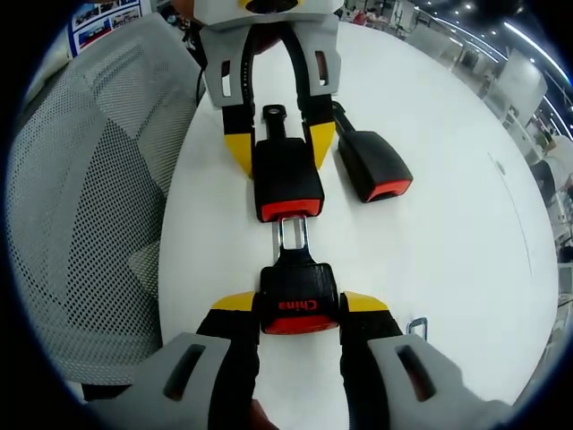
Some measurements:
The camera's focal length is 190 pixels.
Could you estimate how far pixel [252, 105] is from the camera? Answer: 121 mm.
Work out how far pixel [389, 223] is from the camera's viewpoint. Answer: 160 mm.
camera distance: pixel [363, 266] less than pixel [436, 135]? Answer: Yep.
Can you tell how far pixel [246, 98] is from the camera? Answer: 114 mm.
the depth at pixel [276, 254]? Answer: 143 mm.
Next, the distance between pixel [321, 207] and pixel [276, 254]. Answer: 51 mm.
